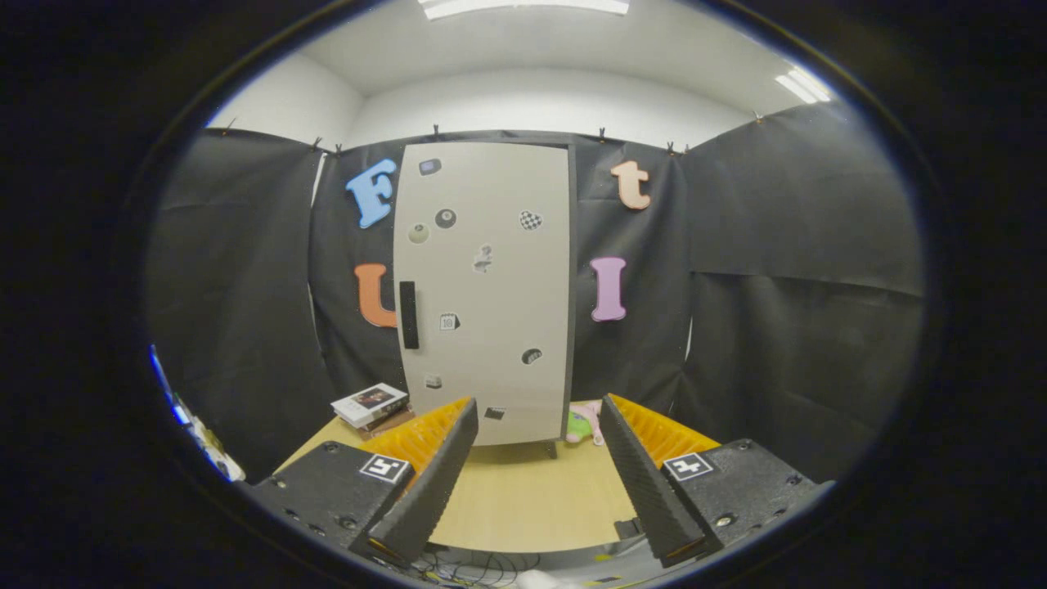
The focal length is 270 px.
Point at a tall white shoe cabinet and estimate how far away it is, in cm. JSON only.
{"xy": [484, 286], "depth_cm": 55.8}
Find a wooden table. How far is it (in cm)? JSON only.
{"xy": [523, 499], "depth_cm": 48.8}
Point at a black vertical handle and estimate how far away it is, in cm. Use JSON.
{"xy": [408, 315], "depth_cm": 54.1}
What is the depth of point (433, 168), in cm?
49.9
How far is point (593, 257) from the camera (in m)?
1.17
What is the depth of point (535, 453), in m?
0.71
